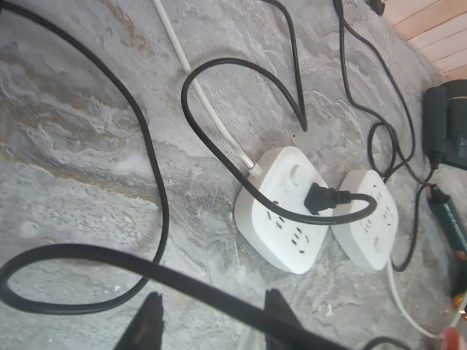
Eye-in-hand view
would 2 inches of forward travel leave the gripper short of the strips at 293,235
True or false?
True.
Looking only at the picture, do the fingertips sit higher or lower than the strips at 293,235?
Lower.
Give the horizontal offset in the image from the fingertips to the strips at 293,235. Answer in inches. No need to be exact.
right by 3
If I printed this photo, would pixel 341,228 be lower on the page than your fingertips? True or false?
False.
